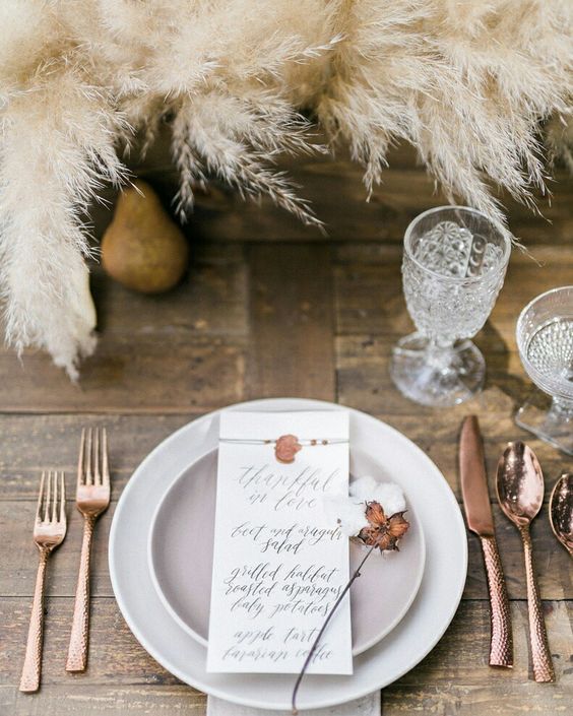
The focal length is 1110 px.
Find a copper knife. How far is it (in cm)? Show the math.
Pixel: (486, 537)
Edges: (465, 419), (508, 667)
Apparent span = √((508 - 465)² + (667 - 419)²) = 252 px
Real span ≈ 20.0 cm
Distance = focal length · real span / apparent span = 1110 · 20.0 / 252 = 88.1 cm
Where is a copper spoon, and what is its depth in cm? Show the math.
Pixel: (521, 515)
Edges: (515, 444), (544, 679)
Apparent span = √((544 - 515)² + (679 - 444)²) = 237 px
Real span ≈ 19.2 cm
Distance = focal length · real span / apparent span = 1110 · 19.2 / 237 = 89.9 cm
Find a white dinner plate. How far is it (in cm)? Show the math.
Pixel: (280, 688)
Edges: (110, 569), (466, 563)
Apparent span = √((466 - 110)² + (569 - 563)²) = 356 px
Real span ≈ 26.8 cm
Distance = focal length · real span / apparent span = 1110 · 26.8 / 356 = 83.6 cm
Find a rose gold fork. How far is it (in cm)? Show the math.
Pixel: (90, 513)
Edges: (76, 669), (97, 430)
Apparent span = √((97 - 76)² + (669 - 430)²) = 240 px
Real span ≈ 19.5 cm
Distance = focal length · real span / apparent span = 1110 · 19.5 / 240 = 90.2 cm
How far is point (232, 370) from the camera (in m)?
0.991
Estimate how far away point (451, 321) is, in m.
0.928
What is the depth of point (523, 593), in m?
0.861
